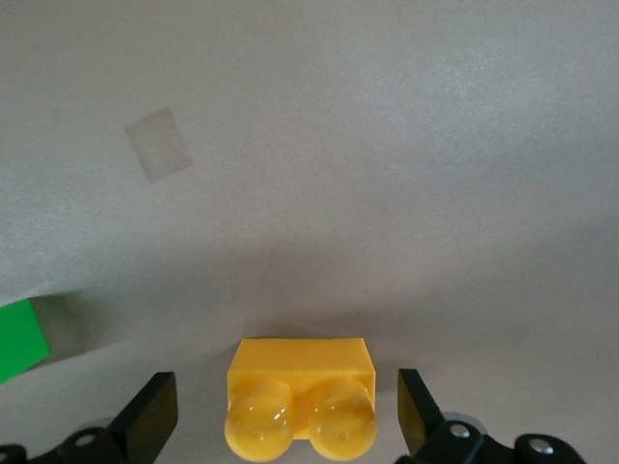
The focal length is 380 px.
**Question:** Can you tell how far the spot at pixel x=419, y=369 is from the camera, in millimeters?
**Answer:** 195mm

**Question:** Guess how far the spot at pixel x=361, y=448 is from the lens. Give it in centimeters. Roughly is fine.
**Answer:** 14cm

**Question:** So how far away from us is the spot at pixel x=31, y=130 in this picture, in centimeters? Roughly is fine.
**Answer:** 18cm

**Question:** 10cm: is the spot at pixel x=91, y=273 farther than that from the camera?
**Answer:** yes

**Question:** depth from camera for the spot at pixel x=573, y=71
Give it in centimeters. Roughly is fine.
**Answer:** 18cm

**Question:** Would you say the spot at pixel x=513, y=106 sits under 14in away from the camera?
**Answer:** yes

